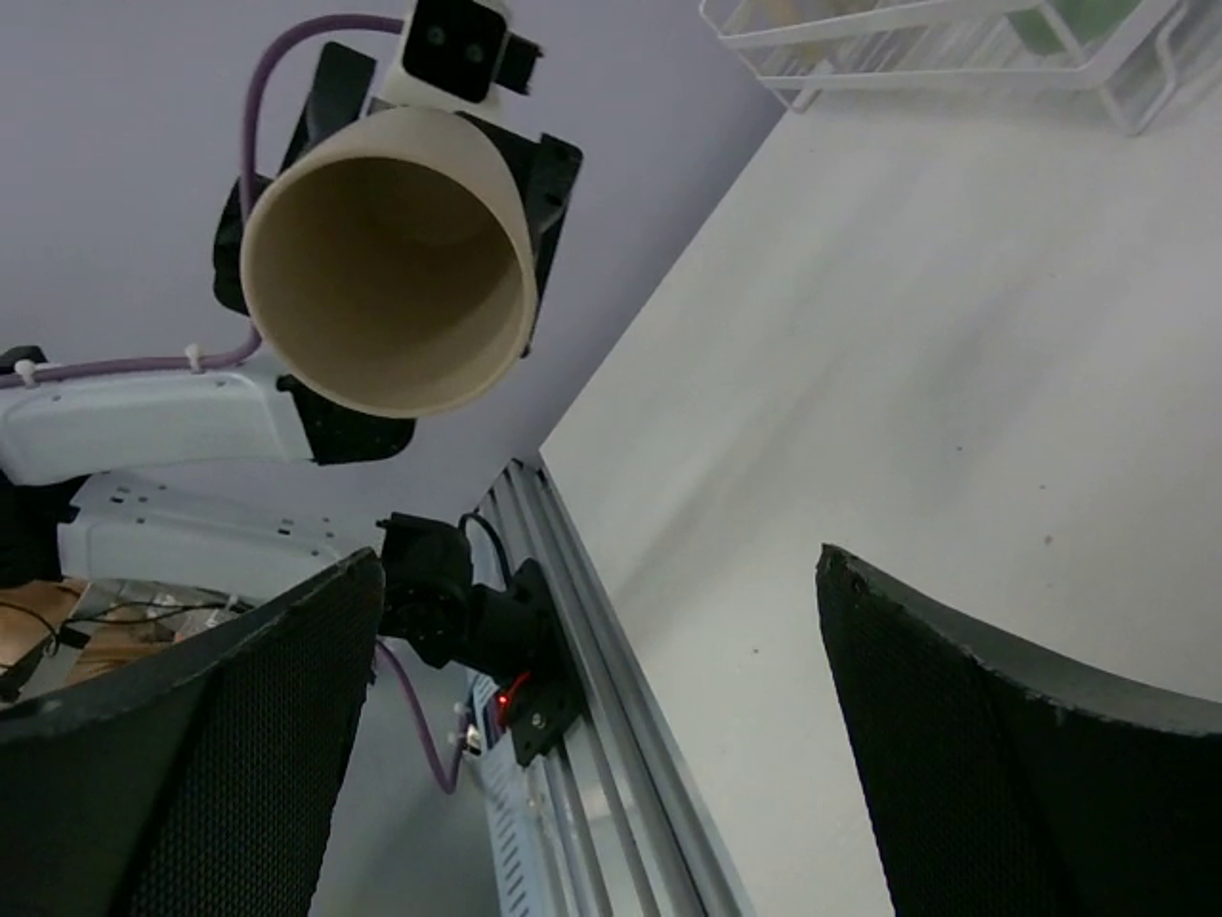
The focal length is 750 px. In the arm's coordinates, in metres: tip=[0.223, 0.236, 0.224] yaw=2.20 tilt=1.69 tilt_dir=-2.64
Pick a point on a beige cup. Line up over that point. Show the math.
Beige cup: pixel (388, 262)
Where the gripper would land: (1094, 858)
Error right in the image ≈ -0.055 m
Error up in the image ≈ 0.152 m
Image right, in the arm's axes = (cos(yaw), sin(yaw)) = (cos(2.20), sin(2.20)) = (-0.589, 0.808)
Image up, in the arm's axes = (-sin(yaw), cos(yaw)) = (-0.808, -0.589)
Move = error right × image right + error up × image up = -0.055 × (-0.589, 0.808) + 0.152 × (-0.808, -0.589) = (-0.090, -0.134) m
Goal = tip + move = (0.223, 0.236) + (-0.090, -0.134) = (0.133, 0.102) m
Length of the move = √((-0.090)² + (-0.134)²) = 0.161 m
Lined up before moving (within 0.02 m)? 0.161 ≥ 0.02, so no
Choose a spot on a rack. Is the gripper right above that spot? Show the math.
Rack: pixel (1054, 39)
Where the gripper would land: (1094, 858)
Error right in the image ≈ 0.177 m (measured parallel to the ground, though from here the point appears left of the landing spot)
Error up in the image ≈ 0.313 m
Image right, in the arm's axes = (cos(yaw), sin(yaw)) = (cos(2.20), sin(2.20)) = (-0.589, 0.808)
Image up, in the arm's axes = (-sin(yaw), cos(yaw)) = (-0.808, -0.589)
Move = error right × image right + error up × image up = 0.177 × (-0.589, 0.808) + 0.313 × (-0.808, -0.589) = (-0.357, -0.041) m
Goal = tip + move = (0.223, 0.236) + (-0.357, -0.041) = (-0.134, 0.195) m
Length of the move = √((-0.357)² + (-0.041)²) = 0.359 m
Lined up (within 0.02 m)? 0.359 ≥ 0.02, so no
